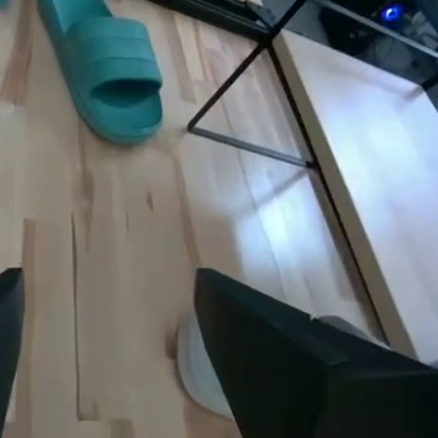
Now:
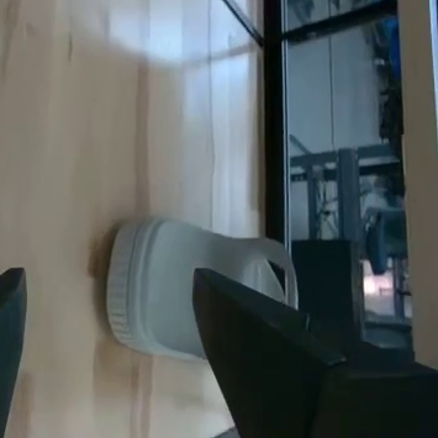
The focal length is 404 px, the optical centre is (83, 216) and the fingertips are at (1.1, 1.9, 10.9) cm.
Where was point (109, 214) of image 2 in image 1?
[176, 316]
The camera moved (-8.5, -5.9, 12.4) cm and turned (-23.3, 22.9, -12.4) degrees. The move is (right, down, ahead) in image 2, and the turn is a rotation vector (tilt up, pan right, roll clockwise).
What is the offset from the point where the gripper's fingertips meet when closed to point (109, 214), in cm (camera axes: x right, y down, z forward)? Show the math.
Same point in image 1: (176, 316)
Lens distortion: small
Corrected for the turn = (176, 316) rotated by (23.3, -22.9, 12.4) degrees = (6, 148)
Disparity in x = 6 - 109 = -103 px
Pixels from centre = 6 - 83 = -77 px
Depth = (focal length × move right - pixels from centre × move ahead) / disparity = (404 × (-8.5) - (-77) × 12.4) / (-103) = (-3434 - (-954.8)) / (-103) = -2479.2 / (-103) = 24.1 cm
Right of the camera = (x - centre x) × depth / focal length = (109 - 83) × 24.1 / 404 = 1.6 cm
Down from the camera = (y - centre y) × depth / focal length = (214 - 216) × 24.1 / 404 = -0.1 cm
Offset = (right, down, depth) - fingertips = (1.6, -0.1, 24.1) - (1.1, 1.9, 10.9) = (0.5, -2.0, 13.2) cm
Between the fingers? no
